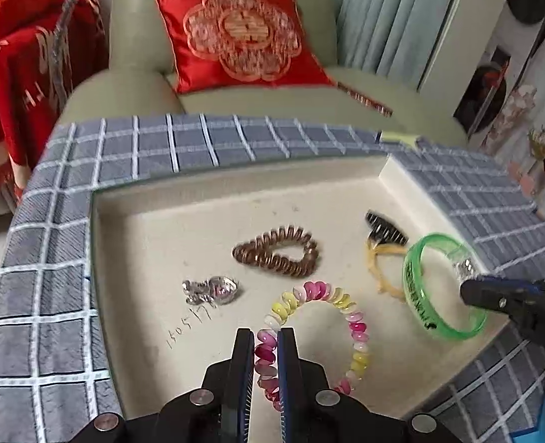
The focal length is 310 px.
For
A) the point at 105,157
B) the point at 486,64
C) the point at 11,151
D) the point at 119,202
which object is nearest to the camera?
the point at 119,202

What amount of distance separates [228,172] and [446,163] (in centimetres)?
35.5

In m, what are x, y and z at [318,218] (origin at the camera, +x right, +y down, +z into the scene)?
(0.039, -0.002, 0.261)

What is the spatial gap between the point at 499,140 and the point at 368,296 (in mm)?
2213

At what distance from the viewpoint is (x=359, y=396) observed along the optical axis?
16.0 cm

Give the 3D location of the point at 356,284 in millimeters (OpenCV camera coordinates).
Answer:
(63, 46, 220)

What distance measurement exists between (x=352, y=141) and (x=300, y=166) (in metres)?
0.151

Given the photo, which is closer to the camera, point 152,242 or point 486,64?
point 152,242

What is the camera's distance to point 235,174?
0.810ft

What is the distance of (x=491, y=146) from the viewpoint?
5.703ft

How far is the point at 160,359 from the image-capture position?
155 millimetres

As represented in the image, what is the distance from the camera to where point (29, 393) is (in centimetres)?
12.0

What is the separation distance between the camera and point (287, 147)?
13.44 inches

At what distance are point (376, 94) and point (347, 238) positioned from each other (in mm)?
692

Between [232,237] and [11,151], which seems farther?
[11,151]

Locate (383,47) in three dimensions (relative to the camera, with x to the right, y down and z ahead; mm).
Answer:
(395, -638, 941)

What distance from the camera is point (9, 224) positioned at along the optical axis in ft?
2.557

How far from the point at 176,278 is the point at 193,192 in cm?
7.4

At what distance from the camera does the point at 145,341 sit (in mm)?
160

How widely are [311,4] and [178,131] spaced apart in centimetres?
89.2

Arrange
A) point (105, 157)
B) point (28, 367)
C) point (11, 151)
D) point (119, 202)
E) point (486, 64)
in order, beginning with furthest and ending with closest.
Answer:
point (486, 64) → point (11, 151) → point (105, 157) → point (119, 202) → point (28, 367)

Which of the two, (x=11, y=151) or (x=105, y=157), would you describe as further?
(x=11, y=151)

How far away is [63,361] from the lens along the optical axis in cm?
14.1
